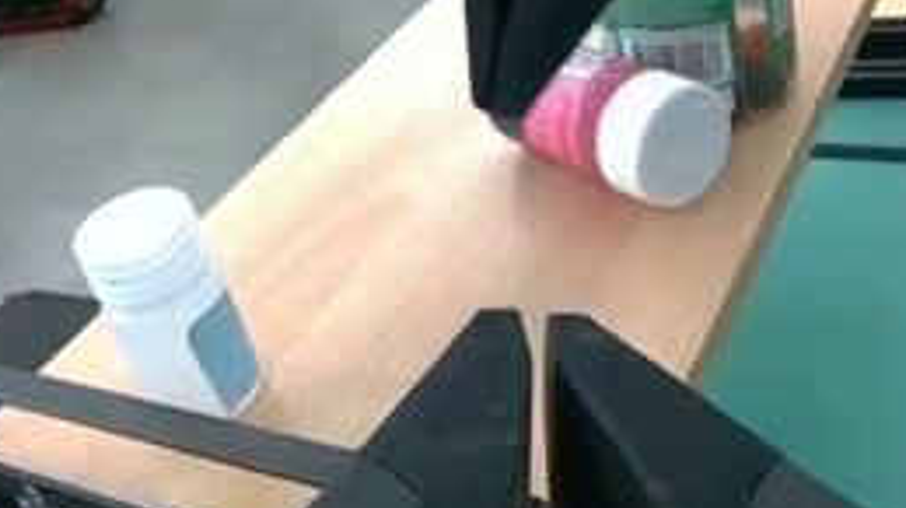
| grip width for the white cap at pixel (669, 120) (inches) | 1.5 |
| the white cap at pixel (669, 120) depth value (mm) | 319 |
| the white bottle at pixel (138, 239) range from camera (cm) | 28.2 |
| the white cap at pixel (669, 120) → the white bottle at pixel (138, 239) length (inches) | 5.8 |
